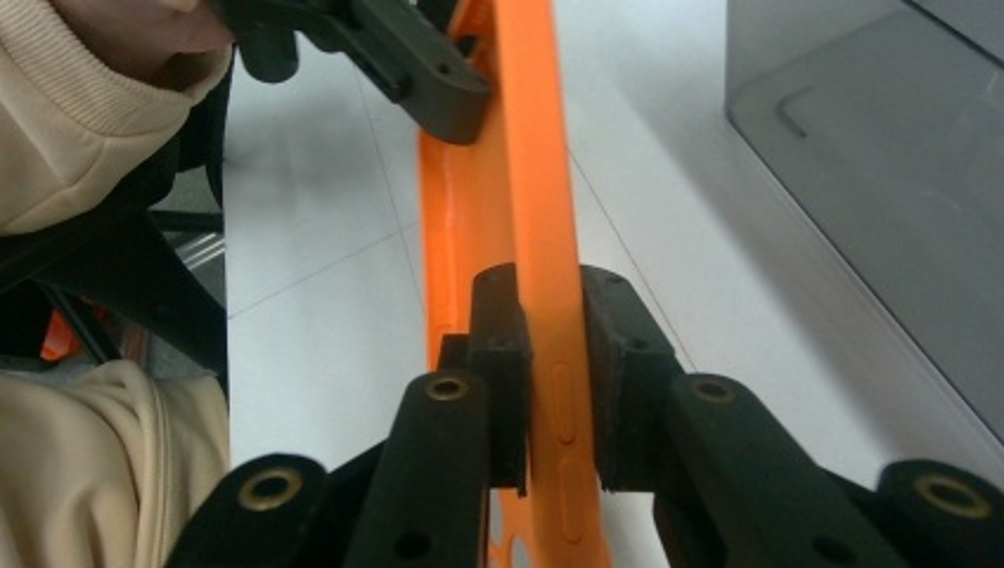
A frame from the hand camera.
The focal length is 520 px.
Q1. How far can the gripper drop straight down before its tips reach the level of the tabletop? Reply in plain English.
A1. The tips are 9.2 cm up.

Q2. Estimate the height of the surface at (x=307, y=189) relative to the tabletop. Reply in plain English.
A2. Its height is 0.0 cm.

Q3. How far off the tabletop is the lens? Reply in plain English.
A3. The camera is at 19.2 cm.

